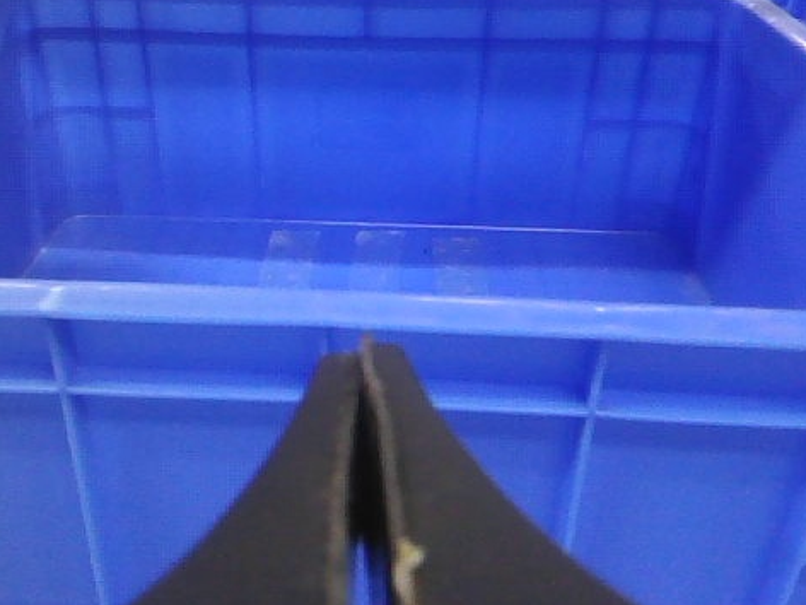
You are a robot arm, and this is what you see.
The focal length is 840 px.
<question>How far from the tips of my gripper is the empty blue box at pixel [350, 306]?</question>
<answer>3.8in.</answer>
